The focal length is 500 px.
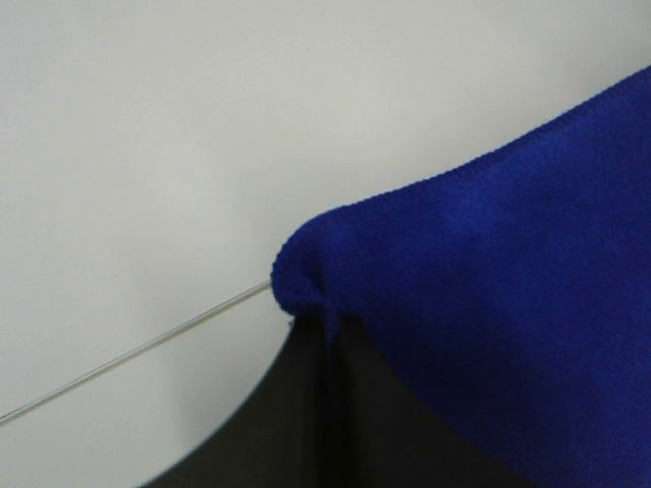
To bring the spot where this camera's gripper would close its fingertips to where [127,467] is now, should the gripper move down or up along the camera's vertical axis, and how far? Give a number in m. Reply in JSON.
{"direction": "down", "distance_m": 0.080}

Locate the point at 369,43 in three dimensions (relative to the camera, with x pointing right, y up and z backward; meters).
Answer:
(0.033, 0.128, -0.362)

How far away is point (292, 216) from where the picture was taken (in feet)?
0.96

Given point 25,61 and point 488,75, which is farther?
point 25,61

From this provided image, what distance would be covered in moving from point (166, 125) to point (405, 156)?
16.2 centimetres

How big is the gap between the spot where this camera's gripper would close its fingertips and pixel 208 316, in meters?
0.16

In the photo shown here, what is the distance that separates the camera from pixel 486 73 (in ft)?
1.10

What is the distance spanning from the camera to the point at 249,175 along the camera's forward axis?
0.31 metres

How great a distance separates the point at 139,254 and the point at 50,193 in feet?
0.27

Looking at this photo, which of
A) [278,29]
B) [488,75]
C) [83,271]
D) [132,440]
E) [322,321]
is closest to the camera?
[322,321]

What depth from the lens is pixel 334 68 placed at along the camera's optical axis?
0.35 meters

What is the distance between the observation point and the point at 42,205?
316 mm

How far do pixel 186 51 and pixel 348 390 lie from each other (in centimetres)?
34.9

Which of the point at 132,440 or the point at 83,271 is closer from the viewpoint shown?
the point at 132,440

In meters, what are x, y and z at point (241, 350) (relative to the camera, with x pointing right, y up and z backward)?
(-0.041, -0.065, -0.253)

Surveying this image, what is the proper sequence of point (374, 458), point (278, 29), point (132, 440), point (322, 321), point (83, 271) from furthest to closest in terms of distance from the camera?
1. point (278, 29)
2. point (83, 271)
3. point (132, 440)
4. point (322, 321)
5. point (374, 458)

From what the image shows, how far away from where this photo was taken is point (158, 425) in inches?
9.40

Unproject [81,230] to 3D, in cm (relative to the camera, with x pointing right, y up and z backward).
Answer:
(-14.5, -0.5, -30.3)

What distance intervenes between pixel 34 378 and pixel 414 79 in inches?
11.18

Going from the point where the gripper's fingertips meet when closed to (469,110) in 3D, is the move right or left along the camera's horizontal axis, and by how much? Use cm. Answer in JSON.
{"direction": "right", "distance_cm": 9.2}

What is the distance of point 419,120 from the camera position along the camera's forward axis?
0.32 meters

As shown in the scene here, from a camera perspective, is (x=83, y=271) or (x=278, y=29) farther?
(x=278, y=29)

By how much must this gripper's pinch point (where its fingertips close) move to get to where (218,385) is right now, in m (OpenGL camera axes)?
(-0.051, -0.048, -0.124)

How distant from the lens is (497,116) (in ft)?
1.03

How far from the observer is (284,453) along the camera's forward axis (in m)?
0.07

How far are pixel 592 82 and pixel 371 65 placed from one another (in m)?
0.14

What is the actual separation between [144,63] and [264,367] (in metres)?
0.25
